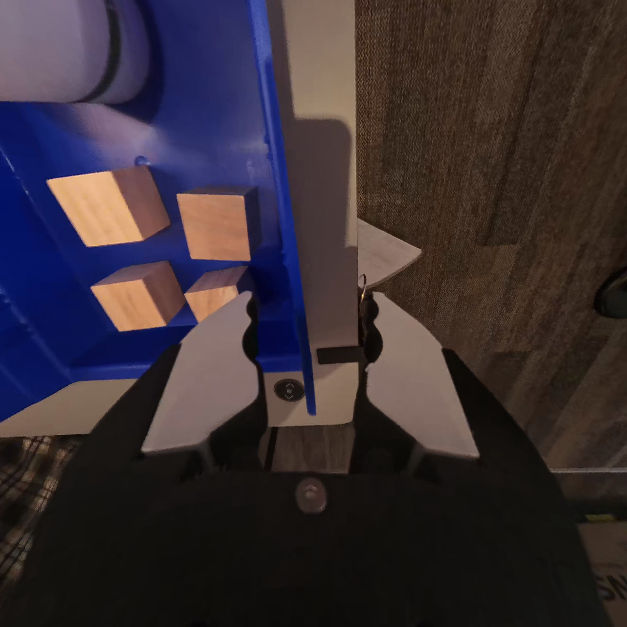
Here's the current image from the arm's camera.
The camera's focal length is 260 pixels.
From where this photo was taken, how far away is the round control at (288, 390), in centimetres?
28.9 cm

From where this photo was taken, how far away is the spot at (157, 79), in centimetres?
15.3 cm

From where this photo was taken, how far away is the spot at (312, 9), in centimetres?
13.7 cm

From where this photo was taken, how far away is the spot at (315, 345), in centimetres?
25.6 cm

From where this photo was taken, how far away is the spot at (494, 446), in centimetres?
6.2 cm

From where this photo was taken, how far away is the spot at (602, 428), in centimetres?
143.0 cm

